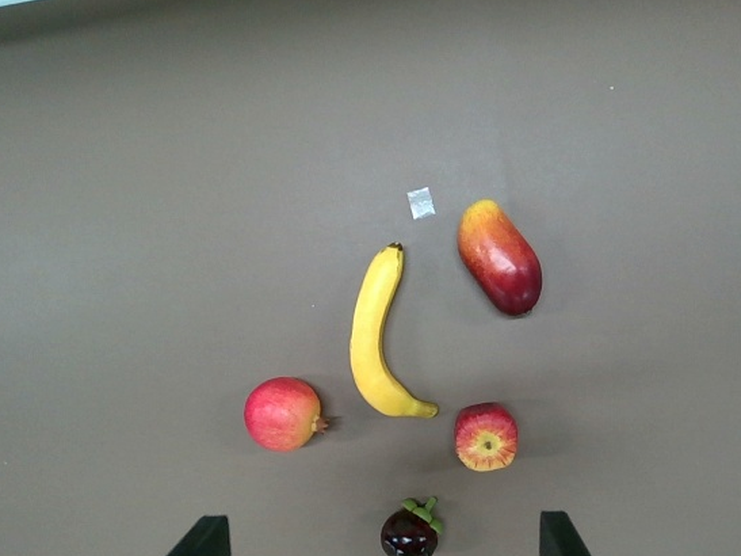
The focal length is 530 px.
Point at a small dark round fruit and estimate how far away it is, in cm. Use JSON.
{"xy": [408, 532], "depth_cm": 54.1}
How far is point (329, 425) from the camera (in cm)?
59.3
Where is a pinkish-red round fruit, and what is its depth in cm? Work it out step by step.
Location: (285, 412)
Edges: (248, 432), (318, 397)
Size in pixels = √((318 − 248)² + (432 − 397)²) = 78 px
Physical size ≈ 7.9 cm
Depth = focal length × physical size ÷ size in pixels = 530 × 7.9 ÷ 78 = 53.7 cm
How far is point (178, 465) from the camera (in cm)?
61.1
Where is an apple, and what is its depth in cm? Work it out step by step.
Location: (488, 435)
Edges: (486, 403), (486, 471)
Size in pixels = 471 − 403 = 68 px
Physical size ≈ 6.8 cm
Depth = focal length × physical size ÷ size in pixels = 530 × 6.8 ÷ 68 = 53.0 cm
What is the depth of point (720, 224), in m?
0.54
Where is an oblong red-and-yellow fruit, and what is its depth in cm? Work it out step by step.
Location: (499, 258)
Edges: (465, 212), (534, 305)
Size in pixels = √((534 − 465)² + (305 − 212)²) = 116 px
Physical size ≈ 11.5 cm
Depth = focal length × physical size ÷ size in pixels = 530 × 11.5 ÷ 116 = 52.5 cm
